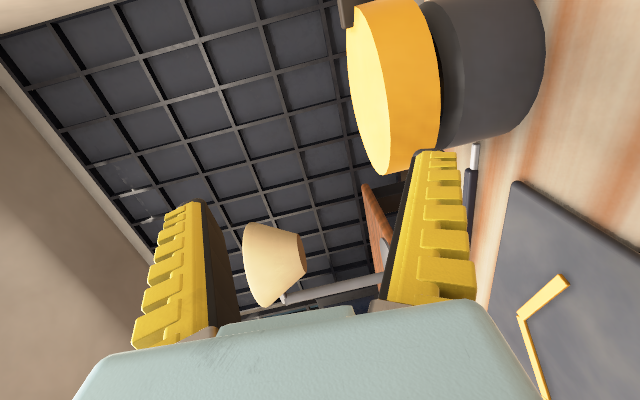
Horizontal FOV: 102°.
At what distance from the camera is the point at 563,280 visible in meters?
0.16

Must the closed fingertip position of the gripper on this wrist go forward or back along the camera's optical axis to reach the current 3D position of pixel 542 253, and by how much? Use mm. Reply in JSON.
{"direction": "forward", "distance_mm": 37}

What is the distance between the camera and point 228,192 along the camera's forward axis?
2141 mm

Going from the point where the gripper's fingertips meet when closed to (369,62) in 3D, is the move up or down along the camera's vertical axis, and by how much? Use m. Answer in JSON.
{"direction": "up", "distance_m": 0.080}

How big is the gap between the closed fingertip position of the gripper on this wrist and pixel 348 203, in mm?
2177

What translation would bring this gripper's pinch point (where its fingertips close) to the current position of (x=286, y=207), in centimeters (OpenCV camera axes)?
(-28.7, 6.7, 212.6)

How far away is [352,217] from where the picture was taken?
7.828 feet

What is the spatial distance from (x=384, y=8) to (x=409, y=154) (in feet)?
0.28

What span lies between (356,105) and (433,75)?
90mm

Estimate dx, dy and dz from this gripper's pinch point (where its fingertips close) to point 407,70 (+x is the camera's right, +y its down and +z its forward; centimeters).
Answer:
(5.3, -7.0, 0.2)

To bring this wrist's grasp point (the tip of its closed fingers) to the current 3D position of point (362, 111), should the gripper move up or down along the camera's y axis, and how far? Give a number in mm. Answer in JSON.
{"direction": "up", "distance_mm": 69}

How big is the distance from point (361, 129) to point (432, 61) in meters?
0.09

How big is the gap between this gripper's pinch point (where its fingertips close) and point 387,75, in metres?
0.08

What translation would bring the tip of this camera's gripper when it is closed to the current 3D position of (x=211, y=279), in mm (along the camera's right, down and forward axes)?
(-30, 28, -55)

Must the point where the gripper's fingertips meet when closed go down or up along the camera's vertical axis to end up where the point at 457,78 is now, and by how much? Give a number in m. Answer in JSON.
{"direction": "up", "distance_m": 0.070}

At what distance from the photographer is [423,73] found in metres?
0.14

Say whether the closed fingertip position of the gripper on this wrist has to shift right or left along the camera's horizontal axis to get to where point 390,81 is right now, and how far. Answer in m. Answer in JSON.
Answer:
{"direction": "right", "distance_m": 0.044}

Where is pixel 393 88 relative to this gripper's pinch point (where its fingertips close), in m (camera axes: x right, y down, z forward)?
(0.046, -0.061, 0.004)

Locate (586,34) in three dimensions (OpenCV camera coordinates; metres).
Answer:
(0.129, -0.080, 0.126)

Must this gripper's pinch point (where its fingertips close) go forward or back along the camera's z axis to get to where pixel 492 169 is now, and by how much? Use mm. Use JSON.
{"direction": "forward", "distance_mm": 80}
